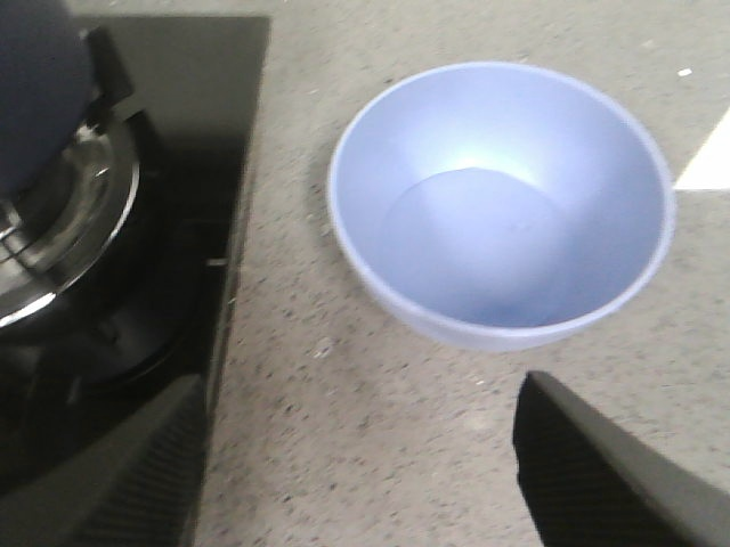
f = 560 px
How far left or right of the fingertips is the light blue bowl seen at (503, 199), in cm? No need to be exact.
right by 8 cm

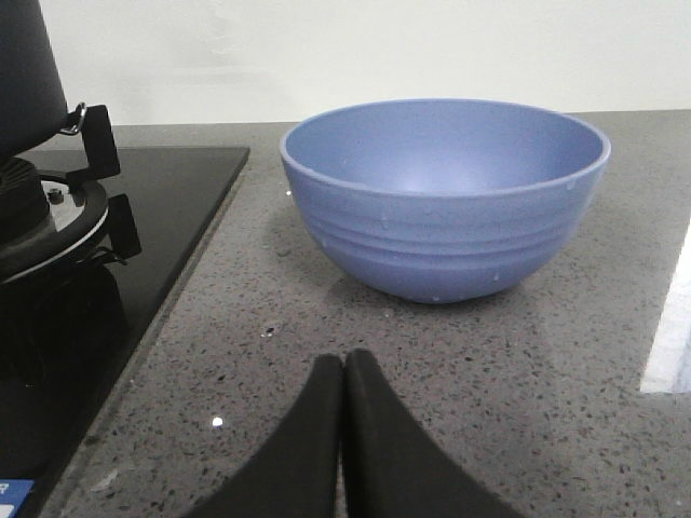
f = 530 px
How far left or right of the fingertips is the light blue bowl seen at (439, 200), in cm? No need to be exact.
right by 3 cm

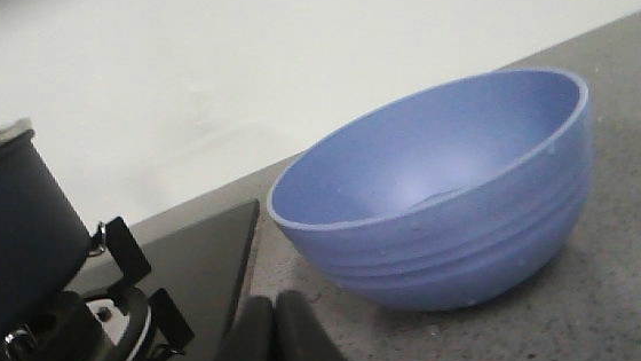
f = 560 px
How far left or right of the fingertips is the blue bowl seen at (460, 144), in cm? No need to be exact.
right by 11 cm

